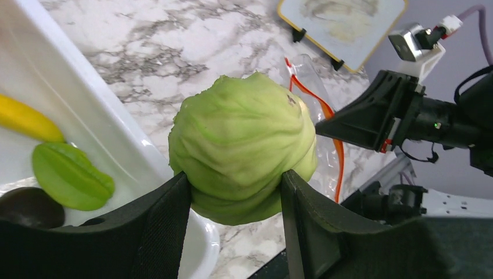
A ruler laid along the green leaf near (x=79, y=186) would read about 10 cm.
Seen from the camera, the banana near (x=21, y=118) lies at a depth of 28 cm.
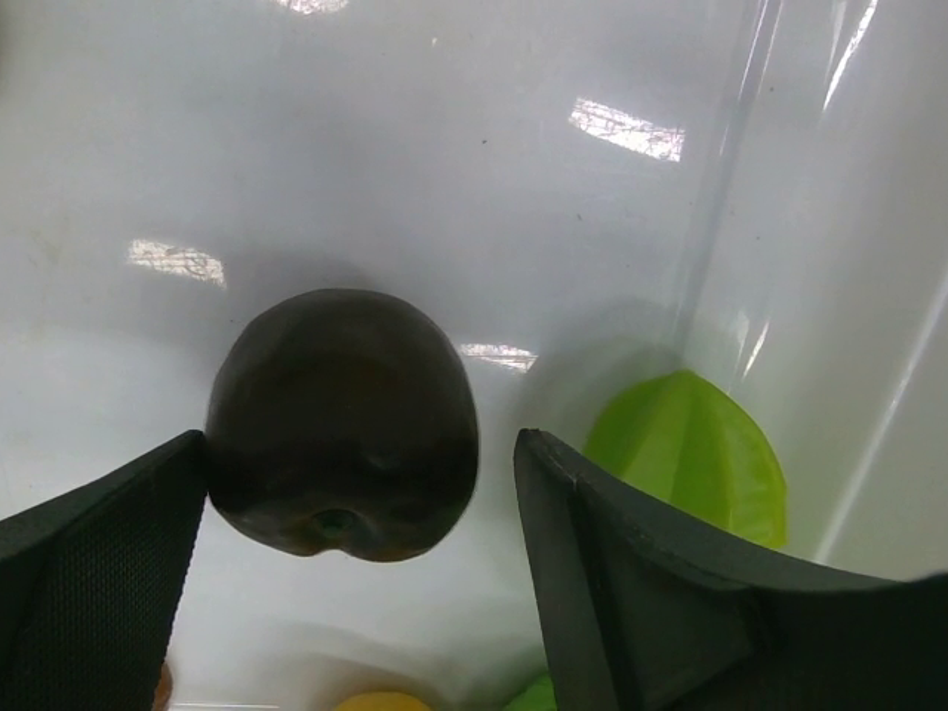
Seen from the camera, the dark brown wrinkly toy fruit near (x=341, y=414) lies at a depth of 12 cm.
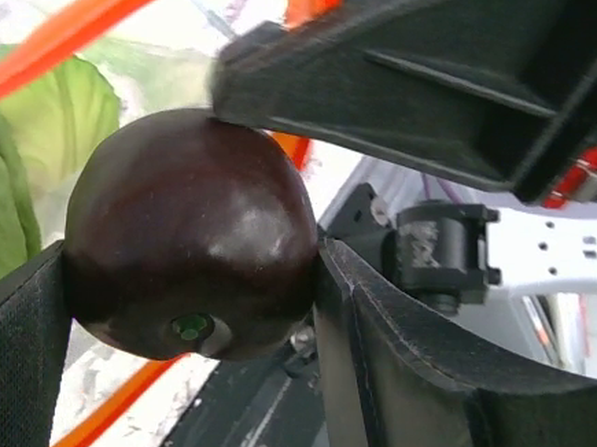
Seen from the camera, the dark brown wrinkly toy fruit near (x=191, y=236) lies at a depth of 12 cm.
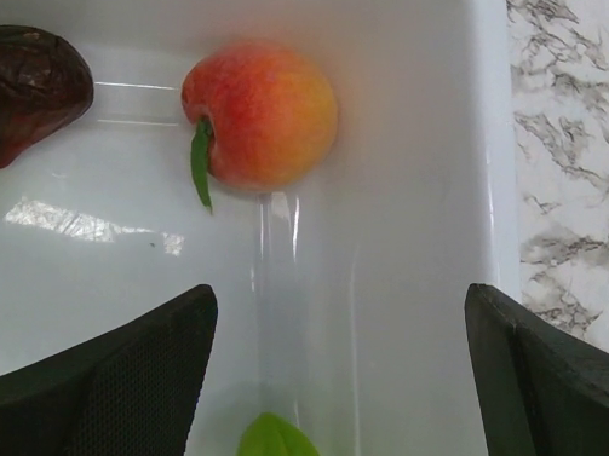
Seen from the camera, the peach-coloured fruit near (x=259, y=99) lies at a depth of 23 cm.
